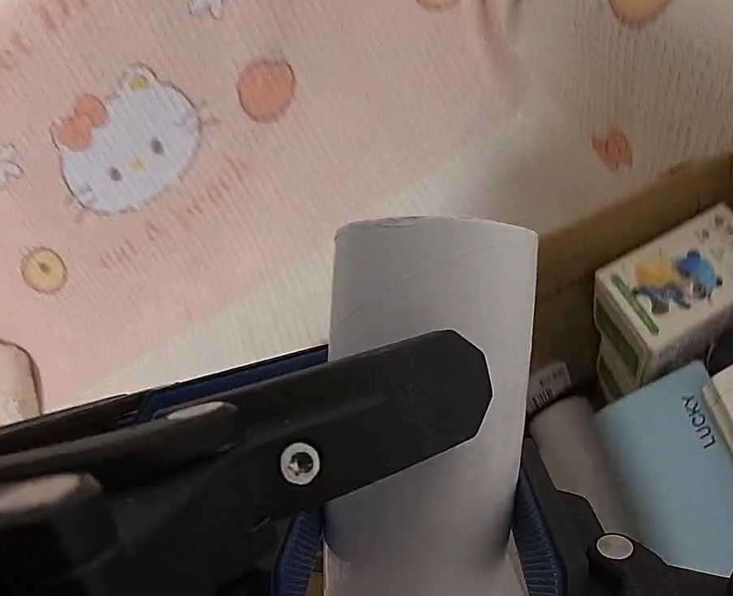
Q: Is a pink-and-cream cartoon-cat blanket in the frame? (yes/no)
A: yes
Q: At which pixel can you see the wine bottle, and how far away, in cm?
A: wine bottle not found
